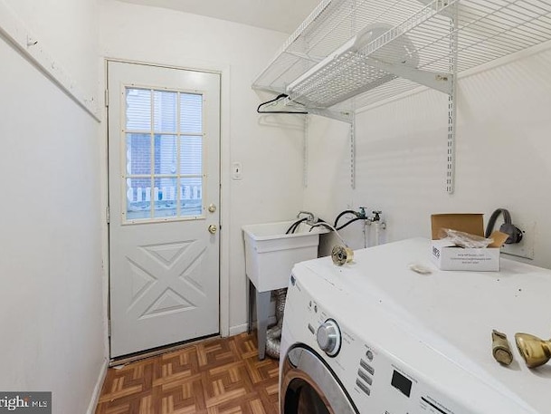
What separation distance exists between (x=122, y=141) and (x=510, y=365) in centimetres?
211

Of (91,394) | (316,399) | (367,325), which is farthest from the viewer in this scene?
(91,394)

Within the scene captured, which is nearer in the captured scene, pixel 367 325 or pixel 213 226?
pixel 367 325

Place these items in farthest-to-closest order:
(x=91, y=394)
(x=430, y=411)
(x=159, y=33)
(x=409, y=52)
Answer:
(x=159, y=33) > (x=91, y=394) > (x=409, y=52) > (x=430, y=411)

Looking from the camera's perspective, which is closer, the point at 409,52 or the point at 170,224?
the point at 409,52

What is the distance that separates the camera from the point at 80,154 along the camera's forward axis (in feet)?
4.31

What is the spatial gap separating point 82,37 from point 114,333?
1.84 m

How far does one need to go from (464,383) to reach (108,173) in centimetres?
204

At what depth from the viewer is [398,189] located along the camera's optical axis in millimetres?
1450

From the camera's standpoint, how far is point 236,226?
2.16 metres

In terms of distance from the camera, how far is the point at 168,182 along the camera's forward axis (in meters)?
1.96

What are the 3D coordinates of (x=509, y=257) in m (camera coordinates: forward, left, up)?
(1.01, -0.88, -0.19)

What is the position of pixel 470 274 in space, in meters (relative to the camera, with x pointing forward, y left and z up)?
(0.79, -0.57, -0.20)

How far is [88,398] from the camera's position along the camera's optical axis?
1.39 m

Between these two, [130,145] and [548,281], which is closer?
[548,281]

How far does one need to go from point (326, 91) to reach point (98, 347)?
2.04 meters

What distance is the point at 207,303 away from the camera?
213 cm

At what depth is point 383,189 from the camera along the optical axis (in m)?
1.55

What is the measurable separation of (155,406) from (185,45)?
232 centimetres

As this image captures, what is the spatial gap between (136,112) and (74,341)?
1420mm

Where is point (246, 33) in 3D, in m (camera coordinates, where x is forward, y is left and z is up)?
(2.09, 0.23, 1.36)

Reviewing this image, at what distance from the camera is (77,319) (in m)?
1.25

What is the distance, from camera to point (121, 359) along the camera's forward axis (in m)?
1.90
